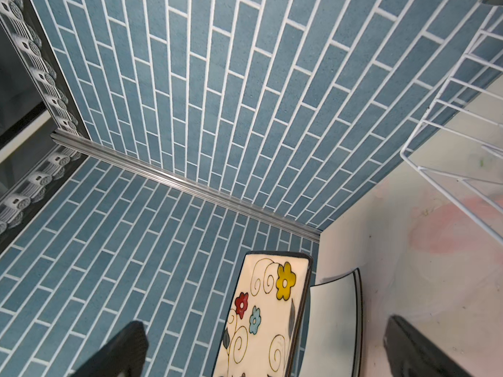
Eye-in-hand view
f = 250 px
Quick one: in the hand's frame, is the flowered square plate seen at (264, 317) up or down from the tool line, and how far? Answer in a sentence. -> In the tool frame, the vertical correction needed to align with the flowered square plate seen at (264, 317) is 20.1 cm down.
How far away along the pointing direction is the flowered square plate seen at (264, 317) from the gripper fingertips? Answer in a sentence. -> Along the tool axis, the flowered square plate seen at (264, 317) sits beyond the tool tip by 16.0 cm.
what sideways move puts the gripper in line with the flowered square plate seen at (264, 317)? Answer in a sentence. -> The left/right displacement of the flowered square plate seen at (264, 317) relative to the tool tip is 0.6 cm right.
